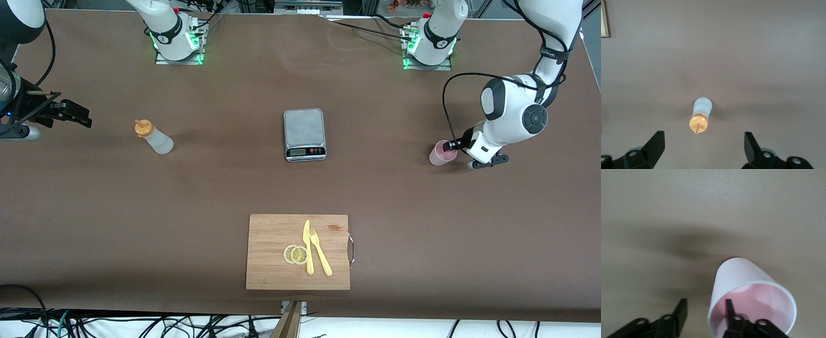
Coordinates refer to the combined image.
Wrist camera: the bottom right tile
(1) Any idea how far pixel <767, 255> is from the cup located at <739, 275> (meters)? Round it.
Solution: about 0.08 m
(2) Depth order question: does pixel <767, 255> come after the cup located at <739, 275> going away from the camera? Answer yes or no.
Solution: yes
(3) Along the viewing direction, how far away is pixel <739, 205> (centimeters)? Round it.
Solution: about 16 cm
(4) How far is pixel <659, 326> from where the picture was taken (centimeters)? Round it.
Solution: about 10 cm
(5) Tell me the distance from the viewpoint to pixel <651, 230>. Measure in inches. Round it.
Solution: about 7 in
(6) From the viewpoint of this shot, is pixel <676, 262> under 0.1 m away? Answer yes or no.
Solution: no
